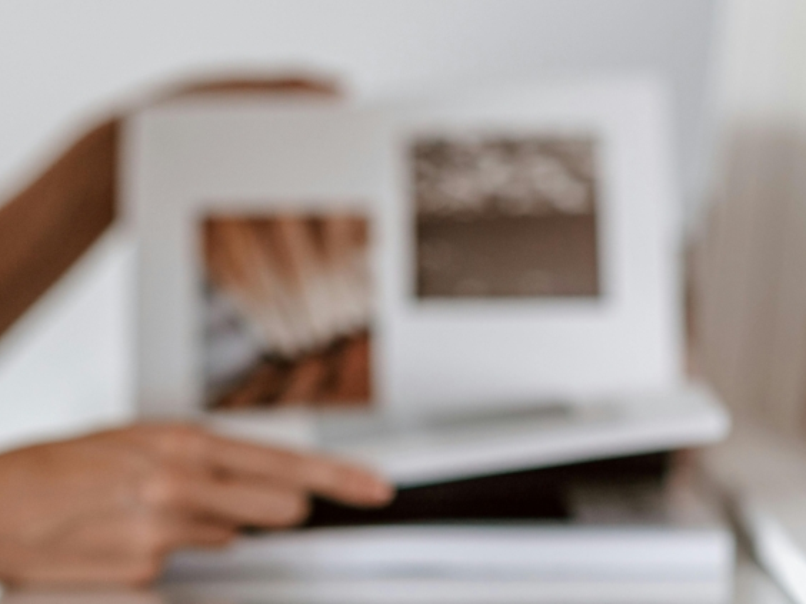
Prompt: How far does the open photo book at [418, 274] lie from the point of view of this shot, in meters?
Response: In this image, the depth of the open photo book at [418, 274] is roughly 0.728 m.

